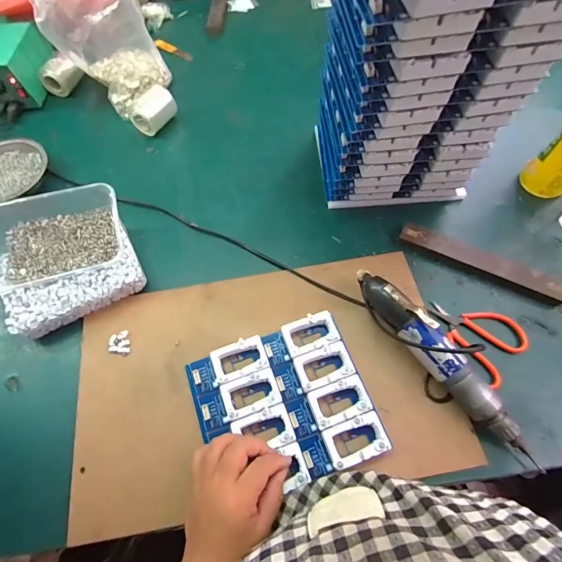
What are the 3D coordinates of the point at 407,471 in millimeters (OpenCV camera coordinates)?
(131, 197, 384)

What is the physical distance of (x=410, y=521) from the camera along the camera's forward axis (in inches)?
10.37

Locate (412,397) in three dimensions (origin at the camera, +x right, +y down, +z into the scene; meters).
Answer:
(0.148, 0.130, 0.415)

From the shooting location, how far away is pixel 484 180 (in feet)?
1.737

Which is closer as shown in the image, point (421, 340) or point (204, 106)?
point (421, 340)

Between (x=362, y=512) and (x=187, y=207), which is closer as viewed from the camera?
(x=362, y=512)

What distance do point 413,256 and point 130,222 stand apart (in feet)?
1.317

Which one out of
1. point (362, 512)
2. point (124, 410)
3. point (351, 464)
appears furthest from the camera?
point (124, 410)

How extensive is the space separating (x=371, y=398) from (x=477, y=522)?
17.2cm

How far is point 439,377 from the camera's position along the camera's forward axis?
39.8 cm

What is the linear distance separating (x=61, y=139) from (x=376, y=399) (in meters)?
0.676

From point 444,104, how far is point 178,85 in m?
0.493

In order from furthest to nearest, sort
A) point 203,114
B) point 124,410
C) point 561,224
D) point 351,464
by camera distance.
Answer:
1. point 203,114
2. point 561,224
3. point 124,410
4. point 351,464

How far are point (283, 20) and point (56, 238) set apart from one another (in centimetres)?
63.1

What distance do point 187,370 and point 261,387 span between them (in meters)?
0.091

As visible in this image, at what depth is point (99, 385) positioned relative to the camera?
419 mm

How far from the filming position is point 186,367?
42.5cm

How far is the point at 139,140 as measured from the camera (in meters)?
0.595

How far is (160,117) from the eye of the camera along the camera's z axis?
571 mm

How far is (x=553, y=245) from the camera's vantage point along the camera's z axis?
49.3 centimetres

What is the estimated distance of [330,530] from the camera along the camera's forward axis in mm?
270

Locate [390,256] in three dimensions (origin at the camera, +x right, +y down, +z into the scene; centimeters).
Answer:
(14.7, -3.5, 48.7)
